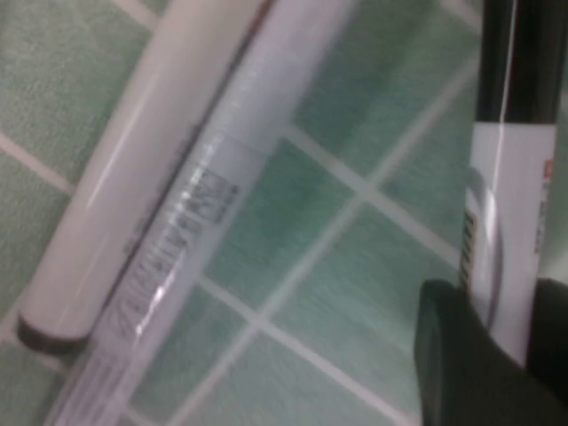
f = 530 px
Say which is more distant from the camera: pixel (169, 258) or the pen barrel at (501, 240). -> pixel (169, 258)
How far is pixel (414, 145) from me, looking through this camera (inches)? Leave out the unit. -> 5.3
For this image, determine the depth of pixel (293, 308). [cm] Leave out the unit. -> 14.6
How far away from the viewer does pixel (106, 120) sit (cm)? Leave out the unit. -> 13.4
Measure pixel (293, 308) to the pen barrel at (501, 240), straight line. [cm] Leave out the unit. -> 6.5
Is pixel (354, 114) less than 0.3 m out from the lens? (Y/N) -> Y.
